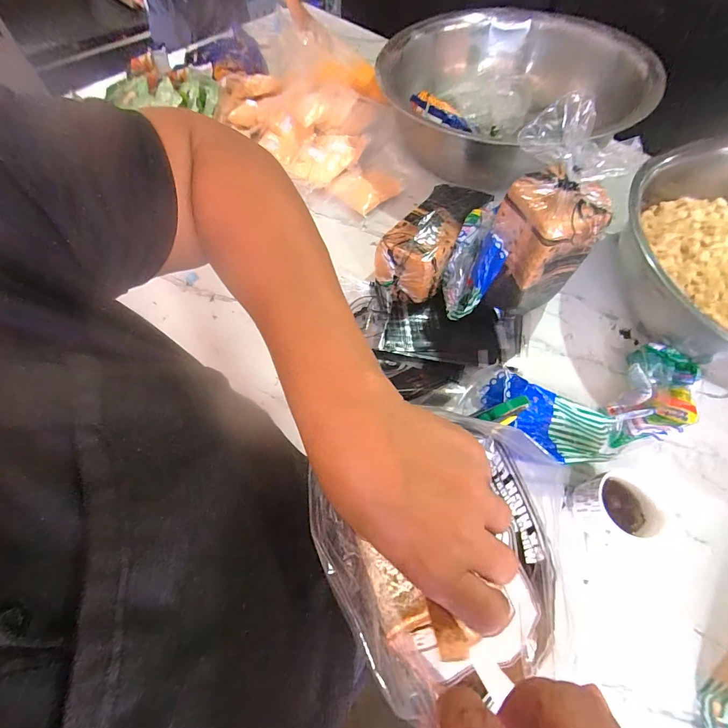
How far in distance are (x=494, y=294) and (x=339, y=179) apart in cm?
46.2

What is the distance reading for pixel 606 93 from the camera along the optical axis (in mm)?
926

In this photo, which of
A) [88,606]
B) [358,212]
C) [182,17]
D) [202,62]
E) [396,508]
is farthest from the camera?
[182,17]

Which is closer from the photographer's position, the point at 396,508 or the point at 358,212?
the point at 396,508

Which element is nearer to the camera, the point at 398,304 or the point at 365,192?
the point at 398,304

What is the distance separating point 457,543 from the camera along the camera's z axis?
165mm

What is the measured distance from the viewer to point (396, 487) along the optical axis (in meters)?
0.169

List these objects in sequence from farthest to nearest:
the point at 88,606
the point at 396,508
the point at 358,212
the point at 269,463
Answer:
the point at 358,212, the point at 269,463, the point at 396,508, the point at 88,606

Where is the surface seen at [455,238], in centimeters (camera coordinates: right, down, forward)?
(15.9, -21.8, 63.0)

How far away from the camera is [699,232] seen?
667mm

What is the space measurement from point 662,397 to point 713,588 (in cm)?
27.3

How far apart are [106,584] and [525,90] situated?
1151mm

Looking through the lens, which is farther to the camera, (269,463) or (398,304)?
(398,304)

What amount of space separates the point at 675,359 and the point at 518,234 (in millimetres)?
349

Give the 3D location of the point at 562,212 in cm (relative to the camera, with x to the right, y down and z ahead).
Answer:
(26.7, -20.5, 48.7)

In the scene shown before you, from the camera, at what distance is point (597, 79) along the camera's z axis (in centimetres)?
91.7

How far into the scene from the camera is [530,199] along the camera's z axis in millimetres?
512

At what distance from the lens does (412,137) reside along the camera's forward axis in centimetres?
82.4

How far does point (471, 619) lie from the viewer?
0.545 feet

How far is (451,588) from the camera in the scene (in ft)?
0.534

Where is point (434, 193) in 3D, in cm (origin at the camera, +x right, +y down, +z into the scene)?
(13.7, -33.4, 70.5)

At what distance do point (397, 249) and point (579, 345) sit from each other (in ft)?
1.259

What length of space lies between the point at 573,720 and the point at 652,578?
1.813 ft
